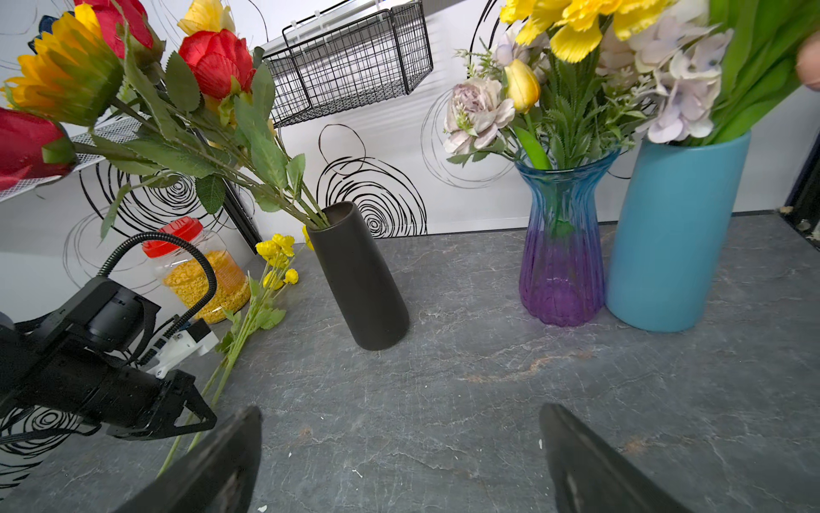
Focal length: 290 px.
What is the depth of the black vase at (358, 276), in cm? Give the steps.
Physical size ≈ 21.8 cm
Endpoints: (327, 207), (390, 346)
Apparent size = √((390 − 327)² + (346 − 207)²) = 153 px
Distance from the camera = focal length × physical size / apparent size = 290 × 21.8 / 153 = 41.3 cm
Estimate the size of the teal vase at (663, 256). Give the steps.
Physical size ≈ 20.4 cm
Endpoints: (644, 329), (693, 147)
Apparent size = √((693 − 644)² + (329 − 147)²) = 188 px
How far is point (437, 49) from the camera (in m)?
0.499
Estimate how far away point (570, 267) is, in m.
0.349
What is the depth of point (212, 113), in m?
0.314
